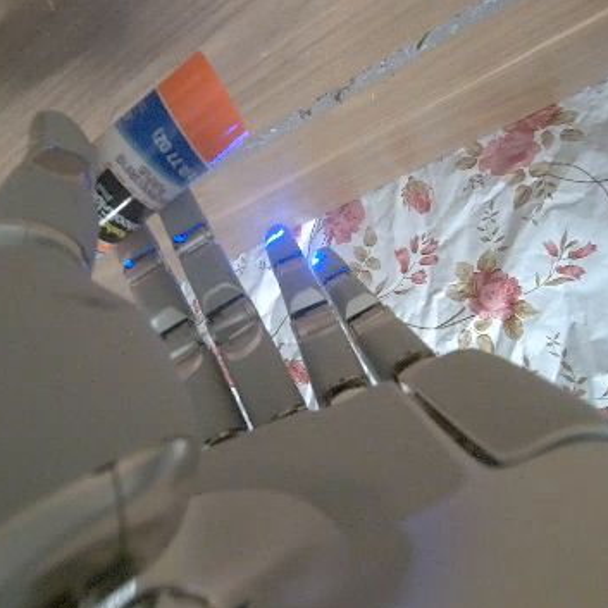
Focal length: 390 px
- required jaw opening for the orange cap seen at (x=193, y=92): 1.6 centimeters
